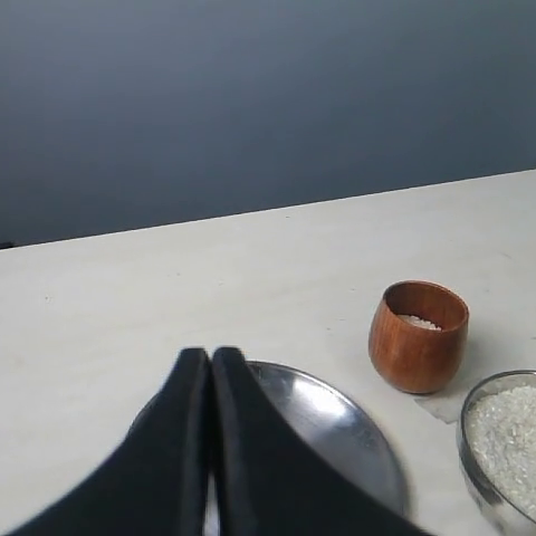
Q1. Robot, is the reddish-brown cup under 80 centimetres from your finger tips?
(A) No
(B) Yes
A1. (B) Yes

